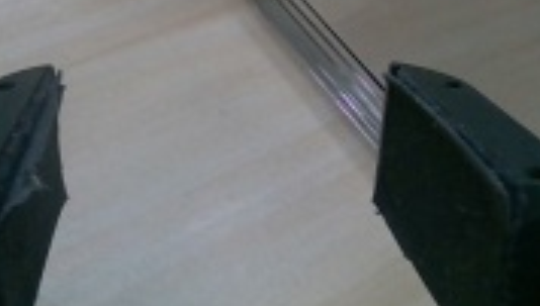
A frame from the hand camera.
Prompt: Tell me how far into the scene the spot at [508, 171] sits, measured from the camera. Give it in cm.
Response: The camera is 7.7 cm from the spot at [508, 171].

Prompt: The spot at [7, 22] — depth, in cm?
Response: Maybe 16.6 cm.

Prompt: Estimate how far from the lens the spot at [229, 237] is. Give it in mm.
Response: Roughly 159 mm.

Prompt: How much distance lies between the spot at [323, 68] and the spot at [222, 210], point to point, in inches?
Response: approx 2.3 in

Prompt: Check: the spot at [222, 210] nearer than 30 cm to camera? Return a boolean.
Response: True

